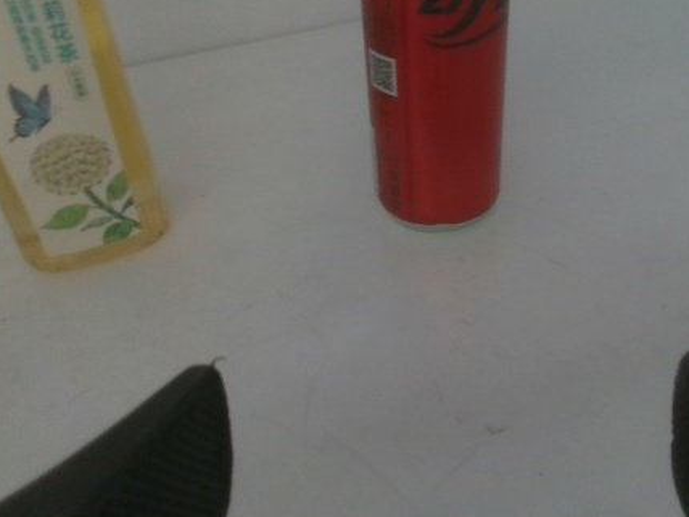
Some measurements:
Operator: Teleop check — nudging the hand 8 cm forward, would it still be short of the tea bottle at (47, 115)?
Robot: yes
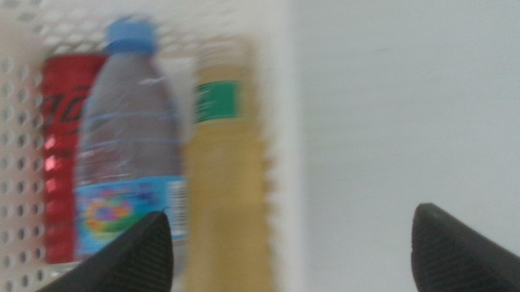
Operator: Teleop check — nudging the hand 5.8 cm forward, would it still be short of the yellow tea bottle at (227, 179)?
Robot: yes
